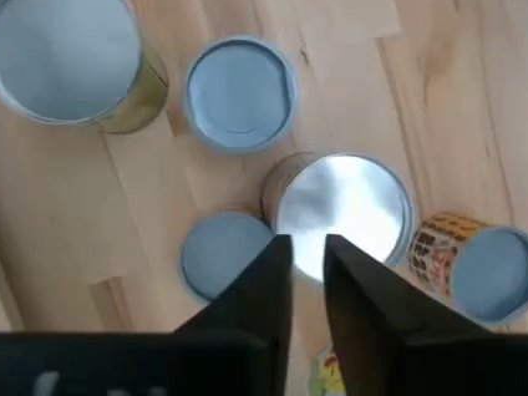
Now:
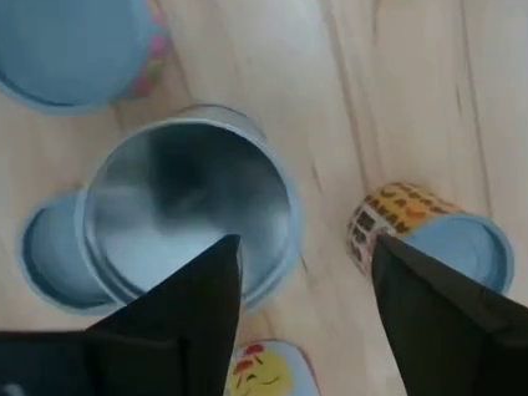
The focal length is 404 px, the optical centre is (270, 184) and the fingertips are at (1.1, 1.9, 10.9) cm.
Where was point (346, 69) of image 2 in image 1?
[406, 126]
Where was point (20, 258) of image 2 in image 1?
[178, 264]
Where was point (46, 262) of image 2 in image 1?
[191, 268]
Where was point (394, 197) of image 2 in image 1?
[446, 220]
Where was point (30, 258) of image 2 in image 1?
[183, 264]
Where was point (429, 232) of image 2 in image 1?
[481, 240]
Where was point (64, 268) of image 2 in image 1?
[203, 273]
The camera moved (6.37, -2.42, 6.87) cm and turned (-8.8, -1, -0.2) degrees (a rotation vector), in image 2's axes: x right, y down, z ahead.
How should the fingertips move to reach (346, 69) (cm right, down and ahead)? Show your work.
Match in image 1: (406, 126)
Lens distortion: small
Without the rotation = (406, 126) rotated by (8.8, 1, 0.2) degrees = (419, 61)
Shift in x = 419 − 346 = 73 px
Pixels from centre = 419 − 270 = 149 px
Depth = (focal length × move right − pixels from centre × move ahead) / shift = (404 × 6.37 − 149 × 6.87) / 73 = (2573.48 − 1023.63) / 73 = 1549.85 / 73 = 21.2 cm
Right of the camera = (x − centre x) × depth / focal length = (346 − 270) × 21.2 / 404 = 4.0 cm
Down from the camera = (y − centre y) × depth / focal length = (69 − 184) × 21.2 / 404 = -6.0 cm
Offset = (right, down, depth) − fingertips = (4.0, -6.0, 21.2) − (1.1, 1.9, 10.9) = (2.9, -7.9, 10.3) cm
Between the fingers? no
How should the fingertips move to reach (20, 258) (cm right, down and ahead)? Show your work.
Match in image 1: (178, 264)
Lens distortion: small
Without the rotation = (178, 264) rotated by (8.8, 1, 0.2) degrees = (187, 200)
Shift in x = 187 − 20 = 167 px
Pixels from centre = 187 − 270 = -83 px
Depth = (focal length × move right − pixels from centre × move ahead) / shift = (404 × 6.37 − (-83) × 6.87) / 167 = (2573.48 − (-570.21)) / 167 = 3143.69 / 167 = 18.8 cm
Right of the camera ≈ -11.8 cm
Down from the camera ≈ 3.5 cm
Offset = (right, down, depth) − fingertips = (-11.8, 3.5, 18.8) − (1.1, 1.9, 10.9) = (-12.9, 1.6, 7.9) cm
Between the fingers? no
